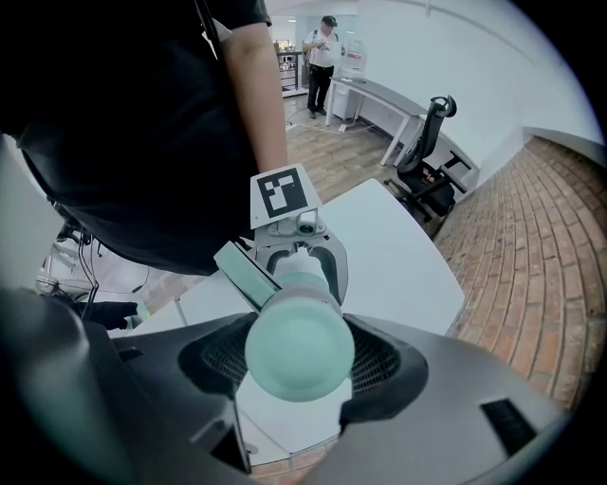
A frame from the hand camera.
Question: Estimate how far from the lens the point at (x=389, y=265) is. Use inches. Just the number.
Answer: 15.0

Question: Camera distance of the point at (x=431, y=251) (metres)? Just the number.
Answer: 0.397

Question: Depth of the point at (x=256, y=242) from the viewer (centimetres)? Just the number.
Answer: 19.5

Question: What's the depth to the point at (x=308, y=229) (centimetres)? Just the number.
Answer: 19.1

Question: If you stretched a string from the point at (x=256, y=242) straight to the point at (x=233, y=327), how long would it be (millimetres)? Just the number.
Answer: 139

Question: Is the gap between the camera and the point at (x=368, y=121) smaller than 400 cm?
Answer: yes

